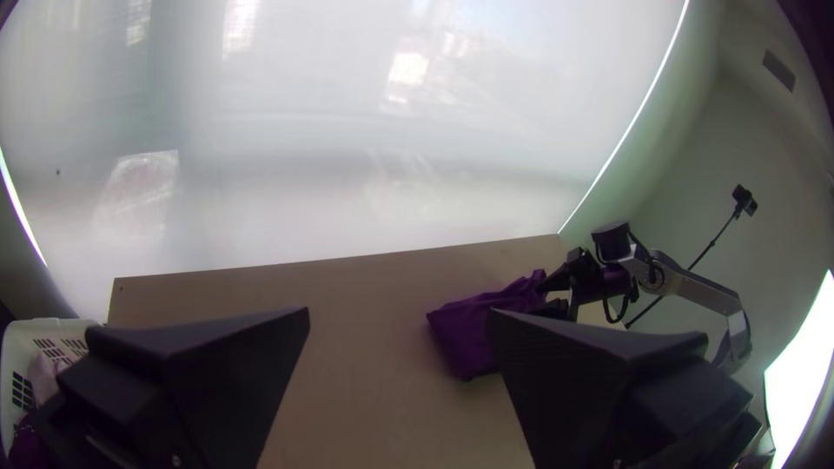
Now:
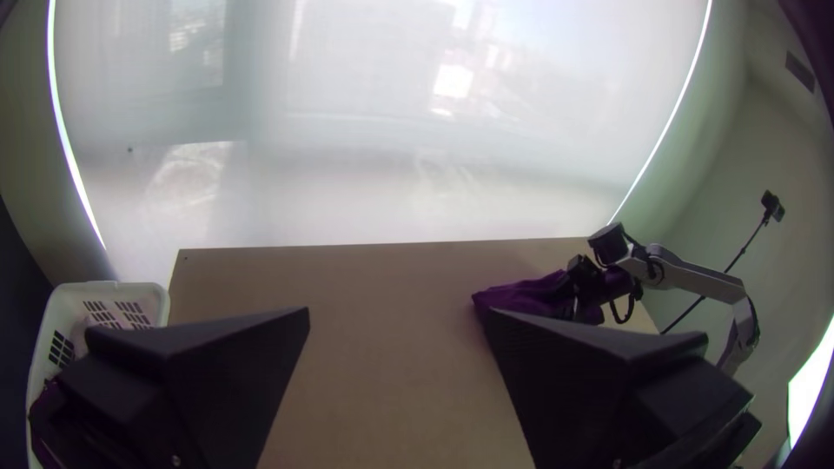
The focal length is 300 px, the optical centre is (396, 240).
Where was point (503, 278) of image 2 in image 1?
[464, 289]
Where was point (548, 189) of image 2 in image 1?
[510, 187]
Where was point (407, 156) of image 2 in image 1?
[355, 160]
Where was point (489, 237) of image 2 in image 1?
[447, 239]
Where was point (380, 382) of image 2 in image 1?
[337, 417]
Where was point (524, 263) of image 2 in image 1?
[486, 270]
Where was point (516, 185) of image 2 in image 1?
[476, 184]
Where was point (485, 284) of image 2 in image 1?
[441, 300]
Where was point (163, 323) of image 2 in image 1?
hidden
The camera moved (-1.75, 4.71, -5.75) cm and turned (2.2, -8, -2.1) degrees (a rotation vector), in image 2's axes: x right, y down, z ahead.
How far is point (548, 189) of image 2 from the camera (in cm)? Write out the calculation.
Same point in image 1: (510, 187)
Lens distortion: too large to triangulate
Depth by eye ≈ 84.4 cm
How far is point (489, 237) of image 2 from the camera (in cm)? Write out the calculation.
Same point in image 1: (447, 239)
Lens distortion: small
Without the rotation = (447, 239) rotated by (-2.2, 8, 2.1) degrees = (491, 253)
Parallax in y = 253 - 237 = 16 px
Pixels from centre = 253 - 240 = 13 px
Depth = (focal length * move down - pixels from centre * move ahead) / parallax = (300 * 4.71 - 13 * (-5.75)) / 16 = (1413 - (-74.75)) / 16 = 1487.75 / 16 = 93.0 cm
